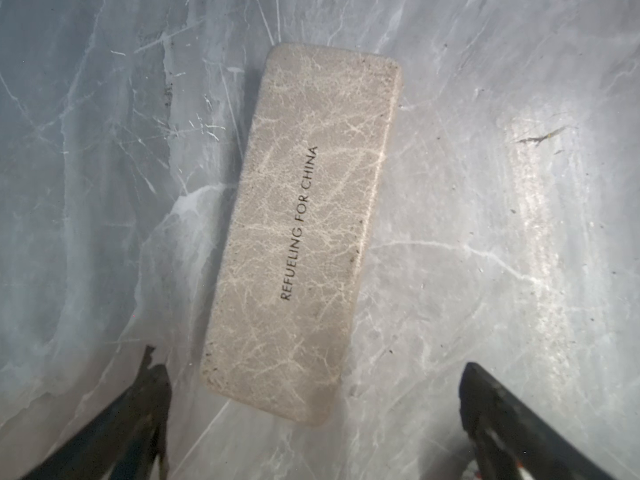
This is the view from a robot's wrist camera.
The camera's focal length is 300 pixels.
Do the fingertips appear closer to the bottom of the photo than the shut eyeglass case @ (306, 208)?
Yes
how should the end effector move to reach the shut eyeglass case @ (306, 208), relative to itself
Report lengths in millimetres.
Left 6 millimetres, up 28 millimetres, forward 60 millimetres
